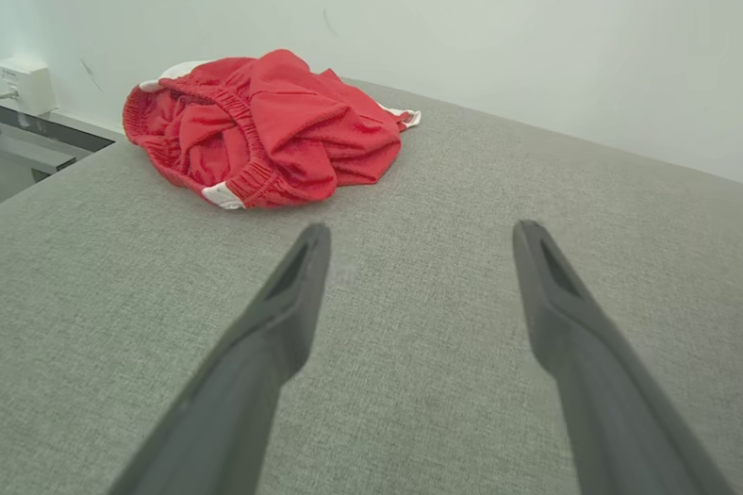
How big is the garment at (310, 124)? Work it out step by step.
Real span ≈ 21.8 cm
Endpoints: (142, 147), (408, 111)
Apparent span = √((408 − 142)² + (147 − 111)²) = 268 px
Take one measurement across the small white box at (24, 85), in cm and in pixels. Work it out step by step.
Real span ≈ 9.3 cm
Endpoints: (24, 59), (24, 112)
Apparent span = 112 − 59 = 53 px
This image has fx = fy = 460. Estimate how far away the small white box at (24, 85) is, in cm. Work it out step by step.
Distance from the camera = focal length × real span / apparent span = 460 × 9.3 / 53 = 80.7 cm
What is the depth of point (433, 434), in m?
0.197
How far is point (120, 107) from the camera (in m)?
0.805
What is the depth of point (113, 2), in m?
0.714
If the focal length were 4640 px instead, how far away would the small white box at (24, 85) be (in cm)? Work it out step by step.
Distance from the camera = focal length × real span / apparent span = 4640 × 9.3 / 53 = 814.2 cm
